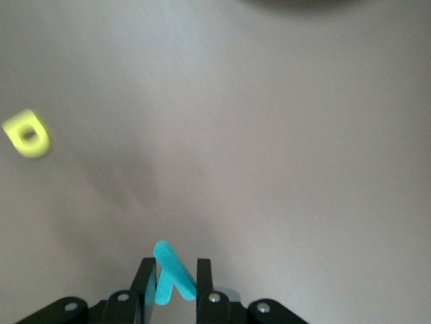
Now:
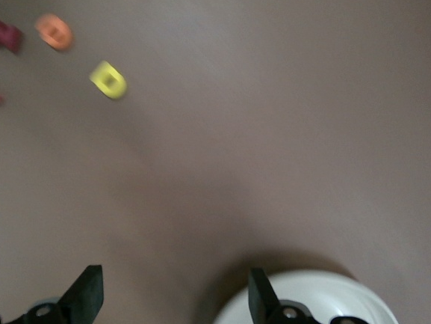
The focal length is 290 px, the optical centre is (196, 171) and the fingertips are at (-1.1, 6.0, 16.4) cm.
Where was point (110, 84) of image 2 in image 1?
[28, 139]
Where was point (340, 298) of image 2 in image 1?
out of view
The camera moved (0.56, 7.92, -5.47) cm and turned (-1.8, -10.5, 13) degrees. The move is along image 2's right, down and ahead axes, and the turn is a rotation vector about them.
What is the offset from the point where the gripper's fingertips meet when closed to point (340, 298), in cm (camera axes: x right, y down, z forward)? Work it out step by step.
Same point in image 1: out of view, so can't triangulate
Estimated depth ≈ 29.2 cm
Right of the camera ≈ 14.7 cm
Down from the camera ≈ 12.9 cm
From the fingertips = (right, down, depth) − fingertips = (14.7, 12.9, 29.2) − (-1.1, 6.0, 16.4) = (15.8, 6.9, 12.8) cm
Between the fingers? no
